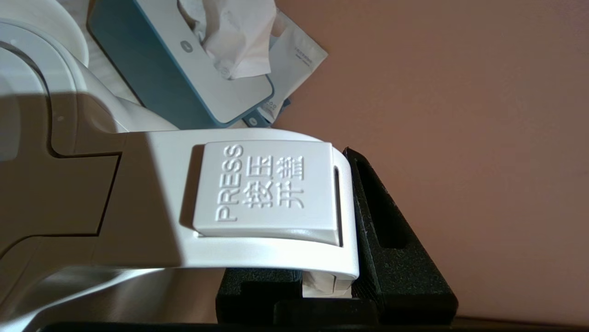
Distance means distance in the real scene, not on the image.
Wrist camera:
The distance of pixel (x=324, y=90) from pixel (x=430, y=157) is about 7.7 inches.
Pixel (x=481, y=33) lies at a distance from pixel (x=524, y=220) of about 12.6 inches.
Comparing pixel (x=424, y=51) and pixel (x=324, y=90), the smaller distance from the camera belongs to pixel (x=424, y=51).
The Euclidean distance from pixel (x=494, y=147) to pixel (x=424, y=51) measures 6.8 inches.
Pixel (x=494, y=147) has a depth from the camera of 16.2 inches.
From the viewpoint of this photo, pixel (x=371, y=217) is 3.3 inches away.
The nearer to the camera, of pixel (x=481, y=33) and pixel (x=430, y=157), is pixel (x=481, y=33).
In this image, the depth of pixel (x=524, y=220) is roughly 18.7 inches.
